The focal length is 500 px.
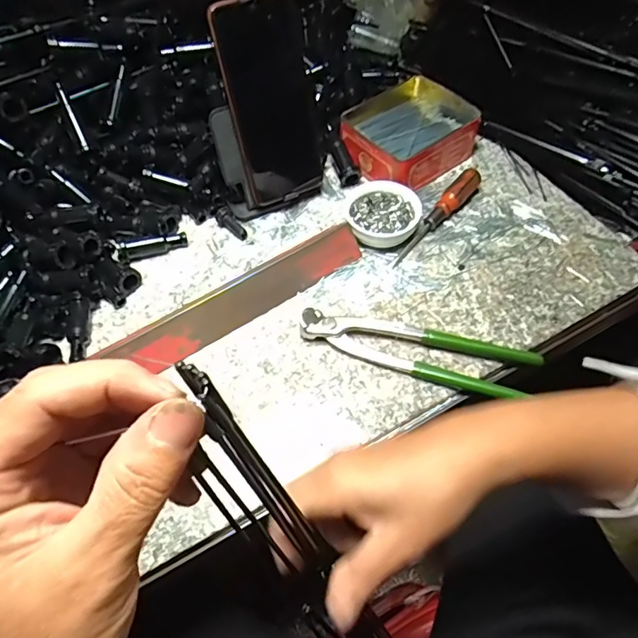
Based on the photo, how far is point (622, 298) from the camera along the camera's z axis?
0.472 metres

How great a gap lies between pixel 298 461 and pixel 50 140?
15.40 inches

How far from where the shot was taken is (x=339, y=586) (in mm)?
244

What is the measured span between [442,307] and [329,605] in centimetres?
28.8

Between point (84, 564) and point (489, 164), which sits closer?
point (84, 564)

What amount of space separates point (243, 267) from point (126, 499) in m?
0.368

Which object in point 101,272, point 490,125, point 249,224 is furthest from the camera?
point 490,125

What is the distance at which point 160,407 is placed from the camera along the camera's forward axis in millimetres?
147

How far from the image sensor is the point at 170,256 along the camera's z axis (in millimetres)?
501

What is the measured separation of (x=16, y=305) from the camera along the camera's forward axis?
433mm

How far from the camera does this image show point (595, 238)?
0.502m

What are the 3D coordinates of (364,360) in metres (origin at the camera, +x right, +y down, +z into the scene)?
(0.038, 0.036, 0.424)

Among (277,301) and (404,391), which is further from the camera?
(277,301)

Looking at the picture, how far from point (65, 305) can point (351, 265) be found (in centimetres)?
25.9

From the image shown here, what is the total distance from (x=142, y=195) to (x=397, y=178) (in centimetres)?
25.8

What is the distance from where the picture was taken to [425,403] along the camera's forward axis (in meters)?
0.404

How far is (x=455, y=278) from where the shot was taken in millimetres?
477

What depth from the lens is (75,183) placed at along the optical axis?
1.644ft

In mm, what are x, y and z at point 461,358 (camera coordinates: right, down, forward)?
(120, 34, 426)

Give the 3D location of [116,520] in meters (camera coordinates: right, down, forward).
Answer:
(-0.057, 0.057, 0.137)

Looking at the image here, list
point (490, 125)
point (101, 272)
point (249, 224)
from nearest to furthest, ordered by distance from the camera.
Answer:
point (101, 272) < point (249, 224) < point (490, 125)

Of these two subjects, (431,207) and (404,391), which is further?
(431,207)

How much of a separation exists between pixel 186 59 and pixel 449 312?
37.5 cm
